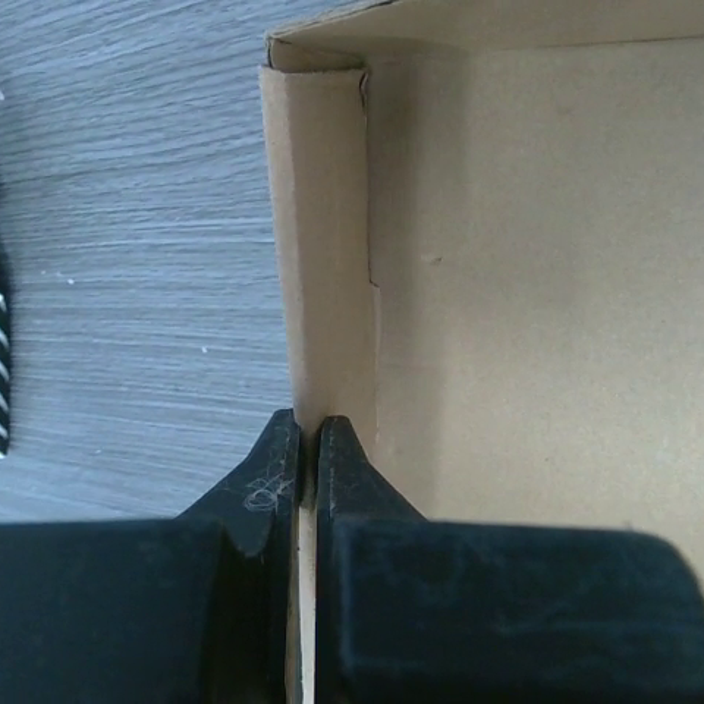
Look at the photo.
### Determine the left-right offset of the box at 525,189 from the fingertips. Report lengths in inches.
2.3 inches right.

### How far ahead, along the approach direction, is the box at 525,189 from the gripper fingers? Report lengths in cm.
4.7 centimeters.

